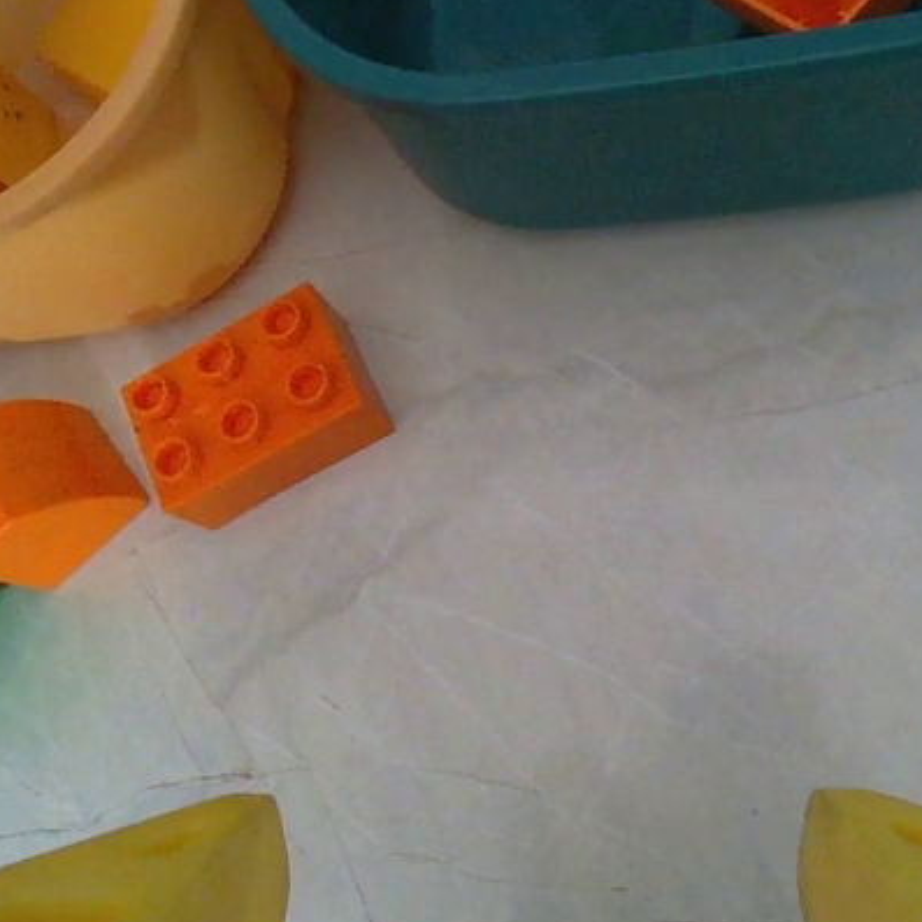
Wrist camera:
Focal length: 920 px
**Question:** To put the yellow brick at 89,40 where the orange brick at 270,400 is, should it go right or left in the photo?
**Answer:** Right.

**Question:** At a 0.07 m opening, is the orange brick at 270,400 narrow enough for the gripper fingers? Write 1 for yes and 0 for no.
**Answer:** 1

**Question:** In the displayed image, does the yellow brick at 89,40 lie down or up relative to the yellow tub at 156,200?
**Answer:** Up.

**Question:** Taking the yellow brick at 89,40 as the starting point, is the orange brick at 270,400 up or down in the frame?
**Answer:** Down.

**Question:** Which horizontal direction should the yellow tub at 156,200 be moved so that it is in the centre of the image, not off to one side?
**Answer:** Right.

